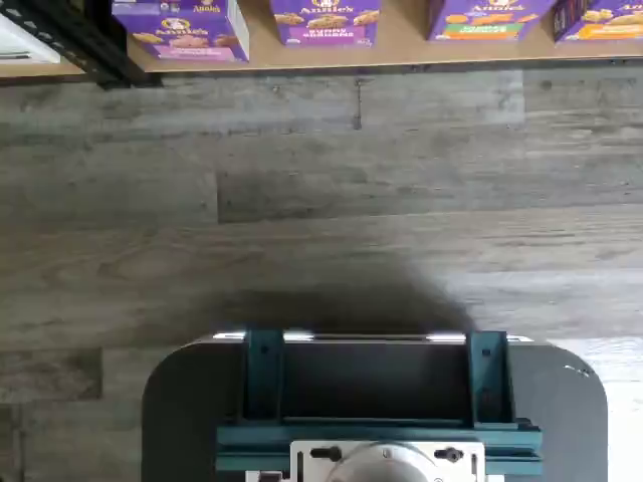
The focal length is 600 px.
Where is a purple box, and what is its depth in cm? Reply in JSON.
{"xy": [306, 22], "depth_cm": 81.9}
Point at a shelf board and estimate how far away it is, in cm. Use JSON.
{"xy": [403, 45], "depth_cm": 92.1}
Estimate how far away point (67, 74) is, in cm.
95.2
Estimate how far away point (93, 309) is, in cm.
99.8
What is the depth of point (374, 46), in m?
0.921
